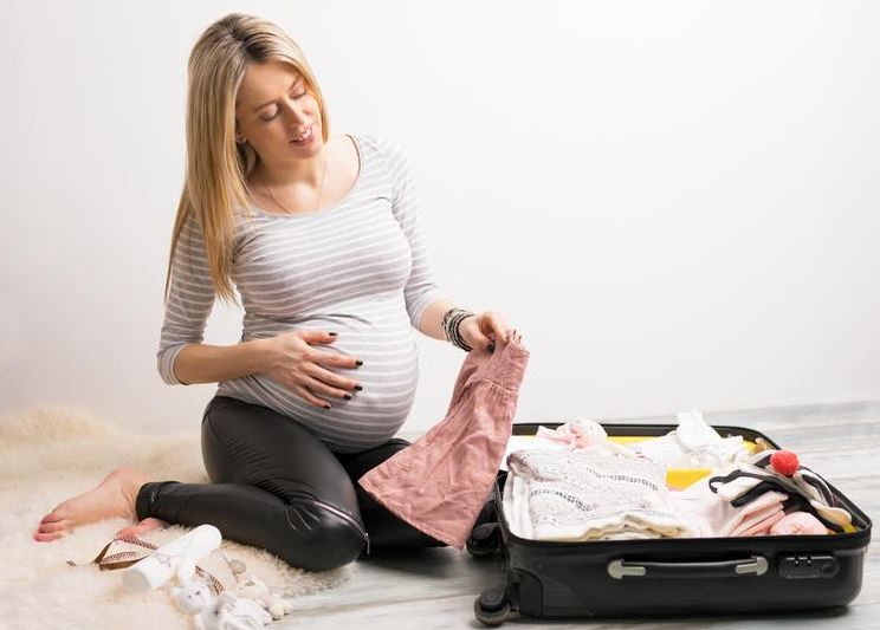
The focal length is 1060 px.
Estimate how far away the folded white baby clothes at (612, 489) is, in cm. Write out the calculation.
Edges: (507, 520), (696, 526)
Real size ~ 32.6 cm
Apparent size = sqrt((696 - 507)**2 + (526 - 520)**2) = 189 px
Depth = focal length * real size / apparent size = 1060 * 32.6 / 189 = 182.8 cm
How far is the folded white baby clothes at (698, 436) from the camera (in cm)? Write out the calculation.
Edges: (632, 447), (748, 448)
Real size ~ 23.9 cm
Apparent size = sqrt((748 - 632)**2 + (448 - 447)**2) = 116 px
Depth = focal length * real size / apparent size = 1060 * 23.9 / 116 = 218.4 cm
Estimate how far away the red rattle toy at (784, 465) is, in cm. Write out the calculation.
Edges: (769, 464), (800, 464)
Real size ~ 5.1 cm
Apparent size = 800 - 769 = 31 px
Depth = focal length * real size / apparent size = 1060 * 5.1 / 31 = 174.4 cm
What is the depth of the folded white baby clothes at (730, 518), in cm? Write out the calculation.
Edges: (674, 497), (786, 497)
Real size ~ 18.4 cm
Apparent size = 786 - 674 = 112 px
Depth = focal length * real size / apparent size = 1060 * 18.4 / 112 = 174.1 cm
